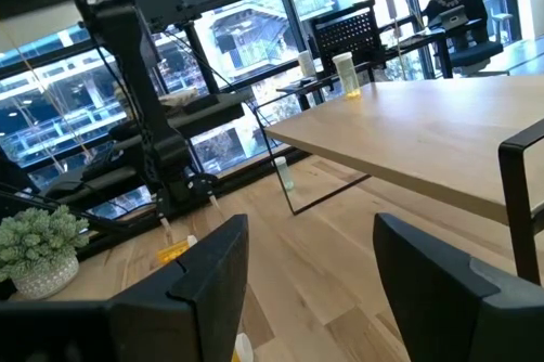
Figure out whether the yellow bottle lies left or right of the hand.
right

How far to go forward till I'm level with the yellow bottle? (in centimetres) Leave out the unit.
41.3

